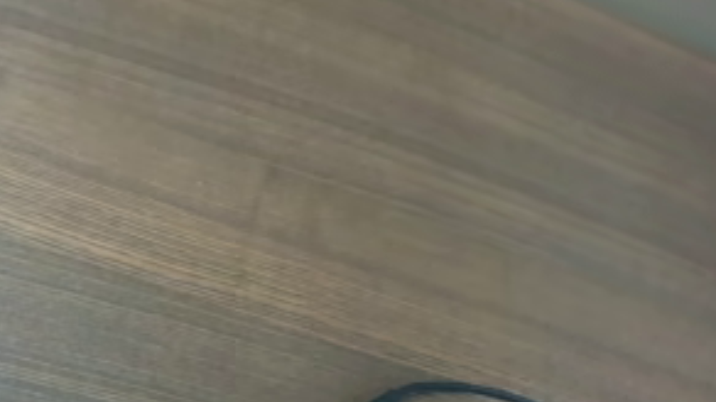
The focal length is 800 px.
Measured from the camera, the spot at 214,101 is 49 centimeters away.
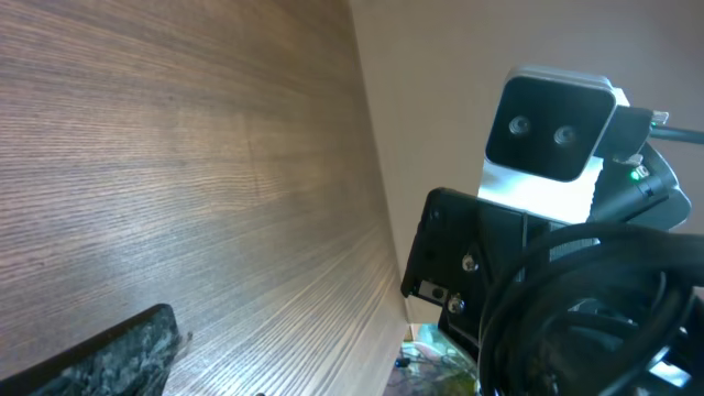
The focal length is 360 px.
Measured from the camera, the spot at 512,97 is 15 centimeters away.
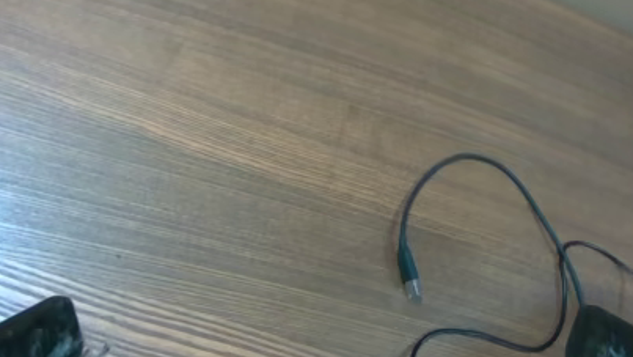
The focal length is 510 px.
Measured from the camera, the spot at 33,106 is 39 centimeters away.
